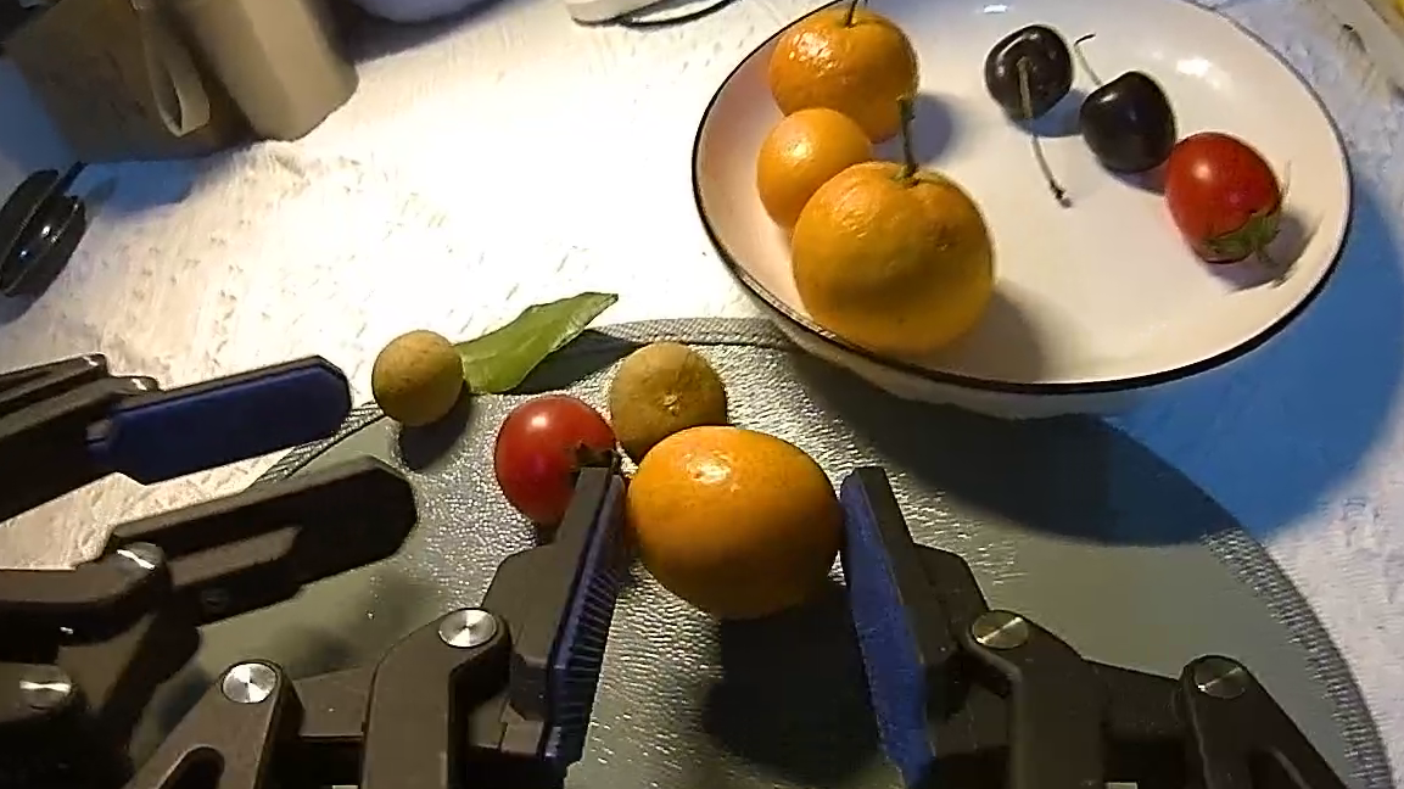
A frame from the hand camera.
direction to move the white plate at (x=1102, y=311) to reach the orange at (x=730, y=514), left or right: left
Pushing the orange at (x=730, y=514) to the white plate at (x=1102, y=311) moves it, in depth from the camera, farther
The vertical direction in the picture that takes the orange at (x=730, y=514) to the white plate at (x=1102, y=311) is up.
